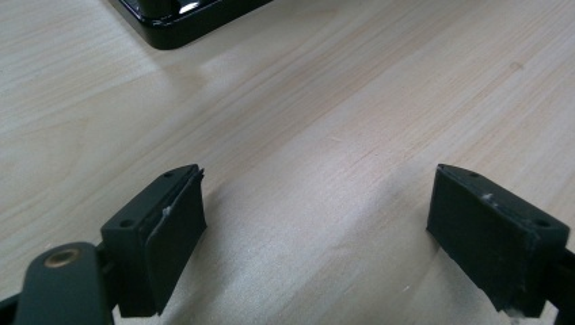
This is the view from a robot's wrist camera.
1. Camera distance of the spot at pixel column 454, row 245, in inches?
I'd say 3.1 inches.
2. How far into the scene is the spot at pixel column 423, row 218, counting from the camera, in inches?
Somewhere near 4.1 inches.
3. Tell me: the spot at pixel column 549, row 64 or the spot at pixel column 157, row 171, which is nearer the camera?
Pretty sure it's the spot at pixel column 157, row 171.
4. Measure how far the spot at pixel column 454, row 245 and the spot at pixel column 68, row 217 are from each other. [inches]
It comes to 4.9 inches.
